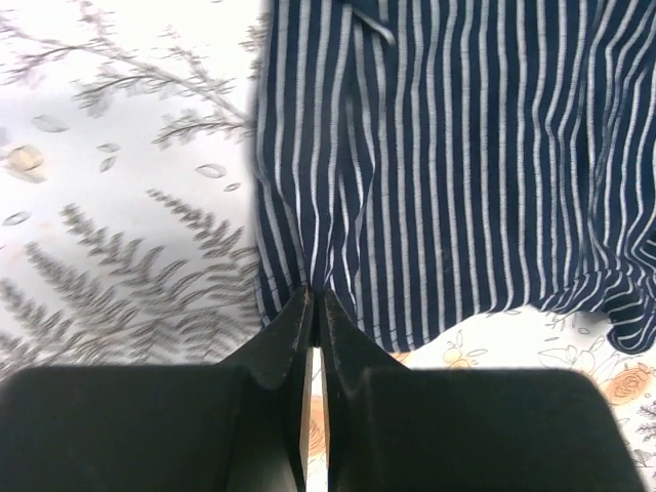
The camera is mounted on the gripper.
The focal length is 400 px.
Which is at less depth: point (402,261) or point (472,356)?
point (402,261)
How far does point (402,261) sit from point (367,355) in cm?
8 centimetres
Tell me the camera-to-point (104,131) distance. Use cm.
13 centimetres
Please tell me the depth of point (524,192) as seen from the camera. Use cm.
16 centimetres
